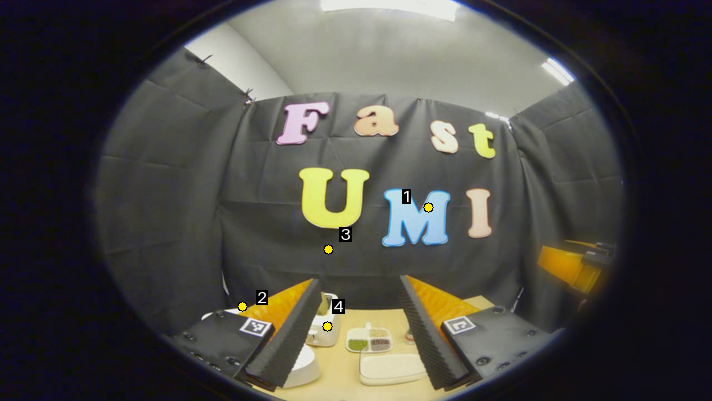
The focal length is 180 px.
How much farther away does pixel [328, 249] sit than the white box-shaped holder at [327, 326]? 35.7 centimeters
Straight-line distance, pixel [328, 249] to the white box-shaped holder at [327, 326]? 39.9 centimeters
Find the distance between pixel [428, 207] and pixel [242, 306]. 119.1 centimeters
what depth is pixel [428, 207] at 75.4 centimeters
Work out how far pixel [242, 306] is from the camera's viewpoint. 70.4 centimeters
